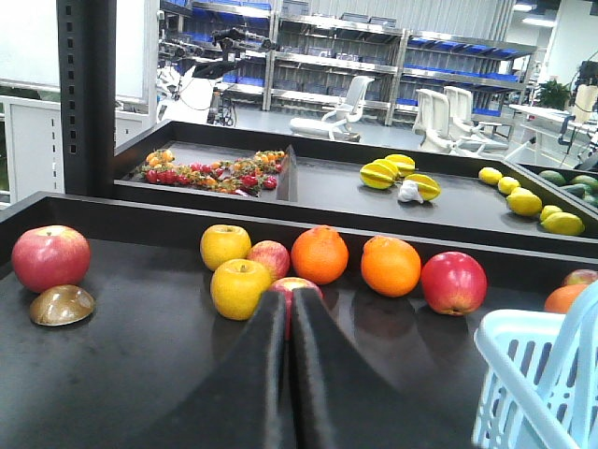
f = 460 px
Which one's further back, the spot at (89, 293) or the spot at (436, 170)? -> spot at (436, 170)
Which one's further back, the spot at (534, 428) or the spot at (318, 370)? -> spot at (534, 428)
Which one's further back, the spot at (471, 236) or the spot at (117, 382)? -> spot at (471, 236)
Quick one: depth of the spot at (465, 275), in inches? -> 26.3
